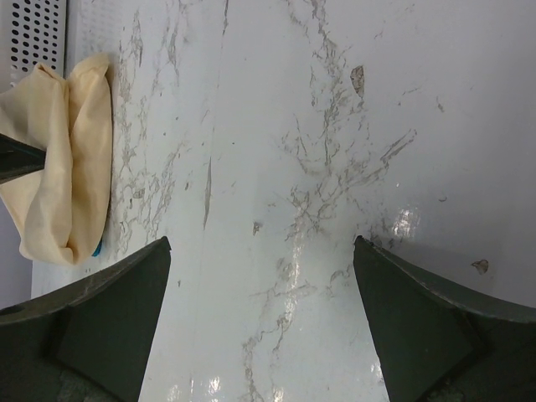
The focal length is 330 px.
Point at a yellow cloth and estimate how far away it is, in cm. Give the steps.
Pixel: (56, 204)
Edge pixels: (56, 74), (56, 263)
Size in pixels = 263 - 74 = 189 px
Actual size ~ 21.0 cm
Distance = focal length * actual size / size in pixels = 330 * 21.0 / 189 = 36.7 cm
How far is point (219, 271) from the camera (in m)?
0.227
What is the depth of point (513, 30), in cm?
11.3
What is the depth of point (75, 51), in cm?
47.2
